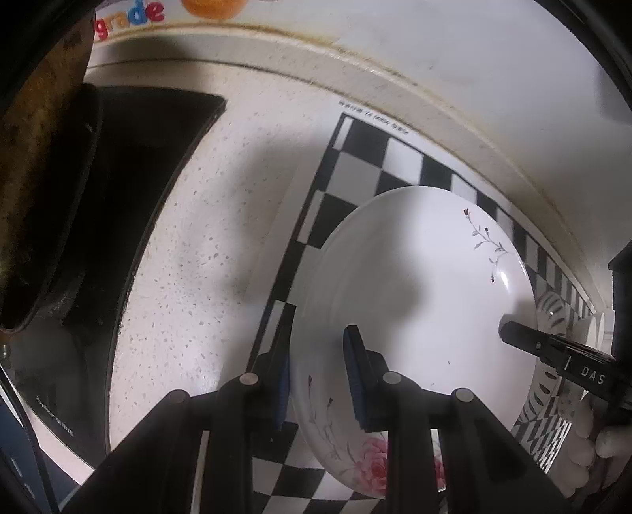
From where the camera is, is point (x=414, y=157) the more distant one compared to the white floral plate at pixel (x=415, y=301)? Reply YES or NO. YES.
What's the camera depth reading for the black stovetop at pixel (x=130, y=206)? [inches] 6.5 inches.
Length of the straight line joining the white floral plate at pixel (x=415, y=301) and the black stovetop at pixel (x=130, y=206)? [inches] 10.2 inches.
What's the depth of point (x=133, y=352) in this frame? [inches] 6.1 inches.
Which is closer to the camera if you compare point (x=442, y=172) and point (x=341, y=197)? Point (x=341, y=197).
